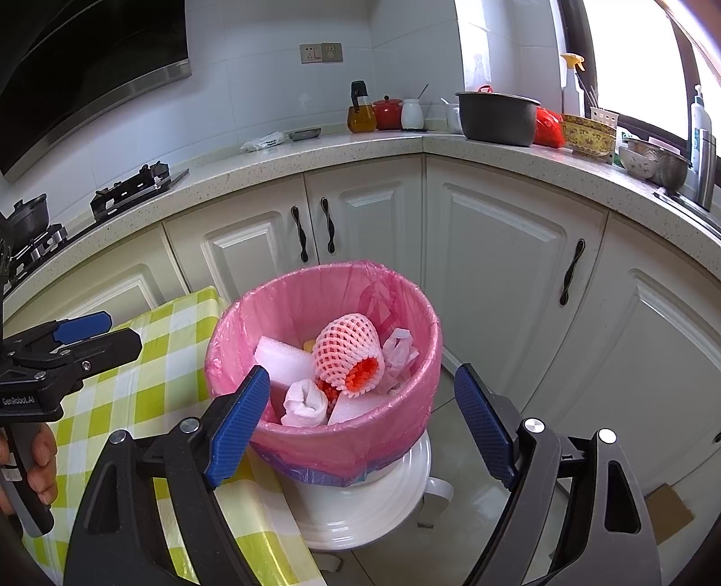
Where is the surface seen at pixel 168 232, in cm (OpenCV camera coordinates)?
(-36.8, -12.4, 42.3)

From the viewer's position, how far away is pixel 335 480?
0.23 meters

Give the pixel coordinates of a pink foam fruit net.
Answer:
(347, 352)

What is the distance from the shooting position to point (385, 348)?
0.32 m

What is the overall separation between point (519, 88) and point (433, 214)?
0.69 meters

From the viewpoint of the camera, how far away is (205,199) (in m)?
0.41

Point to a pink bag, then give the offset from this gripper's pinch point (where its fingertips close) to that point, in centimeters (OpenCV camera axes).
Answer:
[343,446], offset (-1.6, 7.9, 6.4)

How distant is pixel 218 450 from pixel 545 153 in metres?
0.59

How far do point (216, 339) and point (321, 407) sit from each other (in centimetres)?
13.6

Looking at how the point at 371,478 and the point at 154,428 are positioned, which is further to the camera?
the point at 371,478

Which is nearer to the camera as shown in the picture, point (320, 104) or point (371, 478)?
point (371, 478)

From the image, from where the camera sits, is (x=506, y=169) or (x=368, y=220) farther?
(x=368, y=220)

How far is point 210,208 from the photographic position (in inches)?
17.56

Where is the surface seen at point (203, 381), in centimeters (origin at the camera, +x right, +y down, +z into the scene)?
(-20.6, 10.8, 30.6)

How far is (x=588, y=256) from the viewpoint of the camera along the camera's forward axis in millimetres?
335

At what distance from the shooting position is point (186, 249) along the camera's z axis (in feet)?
1.51

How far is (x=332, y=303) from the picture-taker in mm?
386

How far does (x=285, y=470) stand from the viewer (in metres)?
0.24

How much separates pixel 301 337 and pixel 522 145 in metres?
0.55
